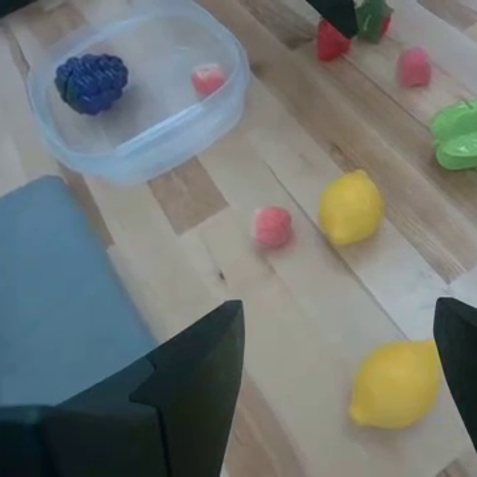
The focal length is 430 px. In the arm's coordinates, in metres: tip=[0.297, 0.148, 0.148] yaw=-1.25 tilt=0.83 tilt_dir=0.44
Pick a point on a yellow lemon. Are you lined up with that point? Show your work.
Yellow lemon: pixel (399, 375)
Going straight down, the gripper lands at: (351, 389)
Offset right in the picture ~ 0.025 m
Offset up in the picture ~ 0.006 m
Picture right, in the arm's axes = (cos(yaw), sin(yaw)) = (cos(-1.25), sin(-1.25)) = (0.315, -0.949)
Picture up, in the arm's axes = (-sin(yaw), cos(yaw)) = (0.949, 0.315)
Move = offset right * picture right + offset up * picture up = 0.025 * (0.315, -0.949) + 0.006 * (0.949, 0.315) = (0.014, -0.022) m
Goal = tip + move = (0.297, 0.148) + (0.014, -0.022) = (0.311, 0.126) m
Distance to move = sqrt(0.014**2 + (-0.022)**2) = 0.026 m
Lined up (within 0.02 m)? 0.026 >= 0.02, so no
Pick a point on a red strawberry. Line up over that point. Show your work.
Red strawberry: pixel (331, 41)
Going straight down, the gripper lands at: (351, 389)
Offset right in the picture ~ -0.003 m
Offset up in the picture ~ 0.294 m
Picture right, in the arm's axes = (cos(yaw), sin(yaw)) = (cos(-1.25), sin(-1.25)) = (0.315, -0.949)
Picture up, in the arm's axes = (-sin(yaw), cos(yaw)) = (0.949, 0.315)
Move = offset right * picture right + offset up * picture up = -0.003 * (0.315, -0.949) + 0.294 * (0.949, 0.315) = (0.278, 0.095) m
Goal = tip + move = (0.297, 0.148) + (0.278, 0.095) = (0.575, 0.243) m
Distance to move = sqrt(0.278**2 + 0.095**2) = 0.294 m
Lined up before the move (within 0.02 m)? 0.294 >= 0.02, so no
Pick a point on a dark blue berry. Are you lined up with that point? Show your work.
Dark blue berry: pixel (90, 81)
Going straight down, the gripper lands at: (351, 389)
Offset right in the picture ~ -0.206 m
Offset up in the picture ~ 0.249 m
Picture right, in the arm's axes = (cos(yaw), sin(yaw)) = (cos(-1.25), sin(-1.25)) = (0.315, -0.949)
Picture up, in the arm's axes = (-sin(yaw), cos(yaw)) = (0.949, 0.315)
Move = offset right * picture right + offset up * picture up = -0.206 * (0.315, -0.949) + 0.249 * (0.949, 0.315) = (0.171, 0.274) m
Goal = tip + move = (0.297, 0.148) + (0.171, 0.274) = (0.468, 0.422) m
Distance to move = sqrt(0.171**2 + 0.274**2) = 0.323 m
Lined up (within 0.02 m)? 0.323 >= 0.02, so no
